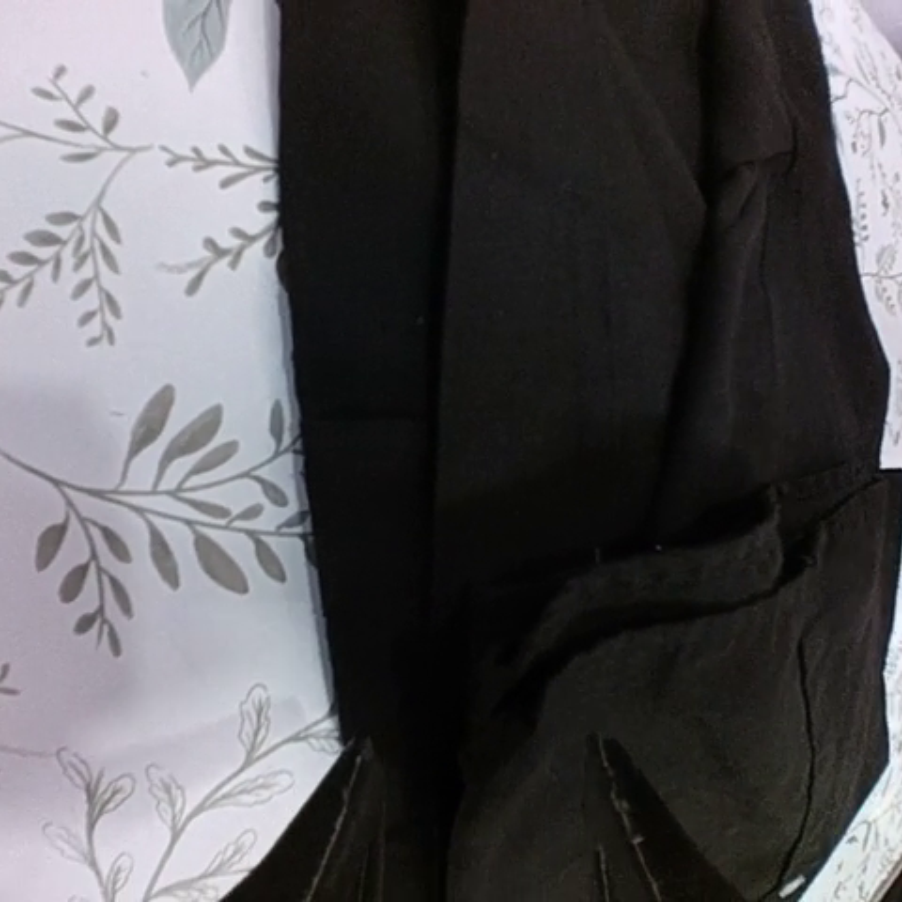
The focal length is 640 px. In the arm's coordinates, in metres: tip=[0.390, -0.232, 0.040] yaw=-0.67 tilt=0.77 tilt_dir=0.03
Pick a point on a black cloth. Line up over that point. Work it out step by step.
Black cloth: pixel (587, 348)
Going straight down, the gripper lands at: (394, 708)
Offset right in the picture ≈ 0.043 m
Offset up in the picture ≈ 0.073 m
Picture right, in the arm's axes = (cos(yaw), sin(yaw)) = (cos(-0.67), sin(-0.67)) = (0.784, -0.621)
Picture up, in the arm's axes = (-sin(yaw), cos(yaw)) = (0.621, 0.784)
Move = offset right × picture right + offset up × picture up = 0.043 × (0.784, -0.621) + 0.073 × (0.621, 0.784) = (0.079, 0.031) m
Goal = tip + move = (0.390, -0.232) + (0.079, 0.031) = (0.469, -0.201) m
Length of the move = √(0.079² + 0.031²) = 0.085 m
Lined up already (within 0.02 m)? 0.085 ≥ 0.02, so no
